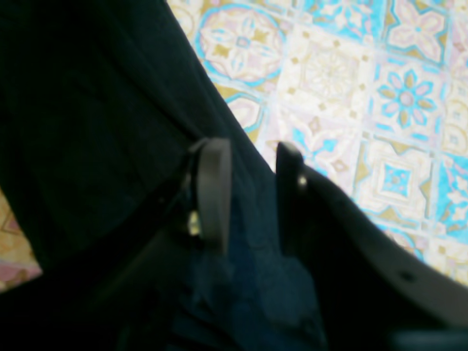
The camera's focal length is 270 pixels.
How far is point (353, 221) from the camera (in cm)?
7.0
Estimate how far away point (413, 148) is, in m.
0.266
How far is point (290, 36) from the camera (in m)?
0.258
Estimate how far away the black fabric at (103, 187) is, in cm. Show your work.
Physical span ~ 17.7 cm
Opposite edges: (22, 229), (236, 121)
Span in pixels = sqrt((236 - 22)**2 + (229 - 121)**2) = 240 px
Distance from the camera = focal length * physical span / span in pixels = 270 * 17.7 / 240 = 19.9 cm
